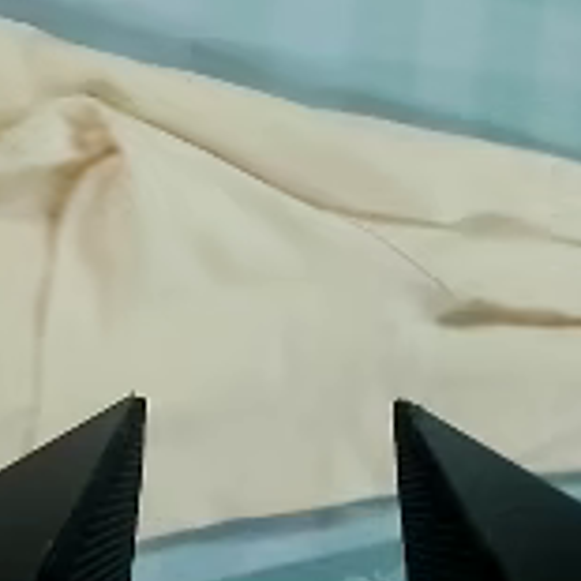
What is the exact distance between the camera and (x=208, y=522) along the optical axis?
1.245 ft

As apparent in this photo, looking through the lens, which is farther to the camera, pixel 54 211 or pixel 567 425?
pixel 567 425

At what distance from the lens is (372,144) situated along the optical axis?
15.50 inches

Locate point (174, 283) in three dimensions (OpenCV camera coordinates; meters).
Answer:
(-0.046, -0.003, 0.359)

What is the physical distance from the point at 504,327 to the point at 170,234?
188 millimetres

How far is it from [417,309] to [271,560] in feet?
0.434

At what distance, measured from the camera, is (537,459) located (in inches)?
18.70

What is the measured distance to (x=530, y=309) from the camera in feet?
1.507

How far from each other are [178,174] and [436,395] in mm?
174

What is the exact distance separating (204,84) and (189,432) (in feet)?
0.461

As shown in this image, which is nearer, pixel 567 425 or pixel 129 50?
pixel 129 50

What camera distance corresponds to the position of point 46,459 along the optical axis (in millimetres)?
93

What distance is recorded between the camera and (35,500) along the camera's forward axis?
3.30 inches

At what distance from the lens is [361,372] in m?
0.412

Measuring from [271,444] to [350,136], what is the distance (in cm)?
13.7

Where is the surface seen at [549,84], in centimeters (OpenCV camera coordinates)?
(12.8, -10.2, 44.6)

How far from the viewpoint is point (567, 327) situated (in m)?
0.475

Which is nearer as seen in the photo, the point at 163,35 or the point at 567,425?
the point at 163,35

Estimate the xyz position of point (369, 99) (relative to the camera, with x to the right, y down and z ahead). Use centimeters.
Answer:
(3.4, -8.3, 39.1)

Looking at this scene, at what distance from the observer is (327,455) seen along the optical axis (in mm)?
408

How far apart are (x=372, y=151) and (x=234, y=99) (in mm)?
72
